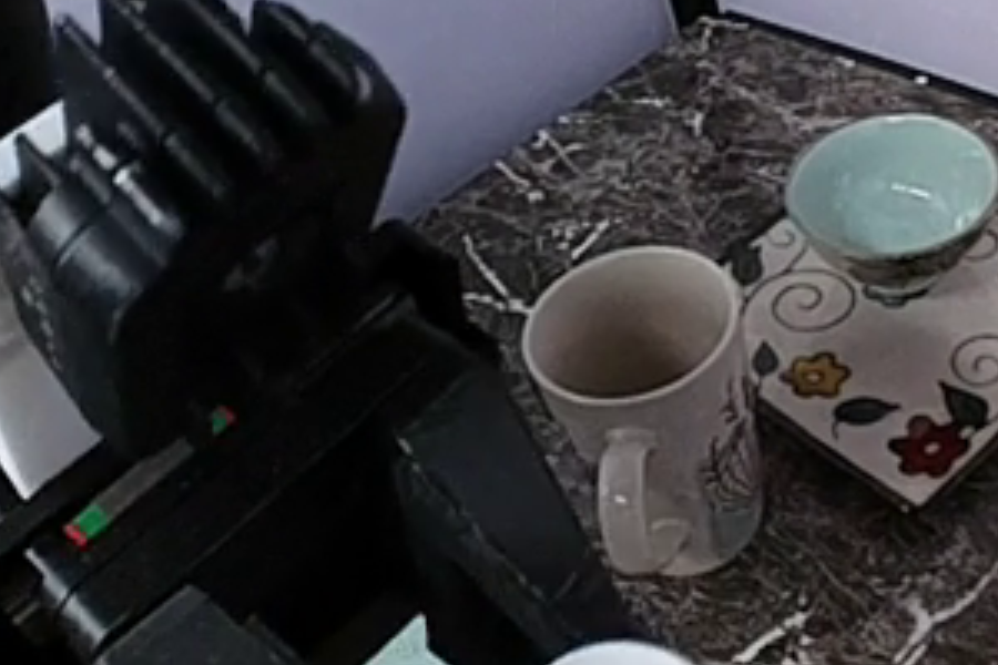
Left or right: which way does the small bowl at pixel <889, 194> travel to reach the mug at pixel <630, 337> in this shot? Left.
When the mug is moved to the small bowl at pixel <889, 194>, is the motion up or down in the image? Up.
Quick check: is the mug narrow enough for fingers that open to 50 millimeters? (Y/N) N.
